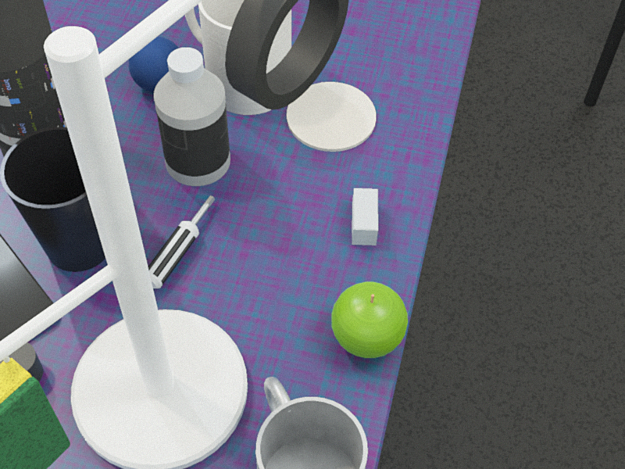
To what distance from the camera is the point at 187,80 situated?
80.5 cm

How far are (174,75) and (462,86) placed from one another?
145.1cm

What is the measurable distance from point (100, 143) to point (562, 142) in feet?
5.62

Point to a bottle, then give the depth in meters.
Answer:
[192,120], 0.823 meters

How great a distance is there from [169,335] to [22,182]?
7.13 inches

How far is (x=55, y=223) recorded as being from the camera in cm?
76.3

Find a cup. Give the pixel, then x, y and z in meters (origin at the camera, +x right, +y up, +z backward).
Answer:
(53,182), at (-0.230, 0.046, -0.829)

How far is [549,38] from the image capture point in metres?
2.26

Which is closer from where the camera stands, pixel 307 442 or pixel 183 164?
pixel 307 442

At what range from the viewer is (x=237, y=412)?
0.75m

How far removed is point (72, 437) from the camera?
752mm

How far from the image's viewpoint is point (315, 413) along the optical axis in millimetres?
712

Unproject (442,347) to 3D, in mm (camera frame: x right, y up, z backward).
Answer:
(247, -214, -1774)

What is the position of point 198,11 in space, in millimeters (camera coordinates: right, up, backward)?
(-127, 248, -1038)

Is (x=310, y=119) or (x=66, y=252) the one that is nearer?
(x=66, y=252)

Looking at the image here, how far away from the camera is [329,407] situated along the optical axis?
697 mm

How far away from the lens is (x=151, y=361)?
70.6cm

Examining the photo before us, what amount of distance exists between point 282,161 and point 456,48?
0.804ft

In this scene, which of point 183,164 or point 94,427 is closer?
point 94,427
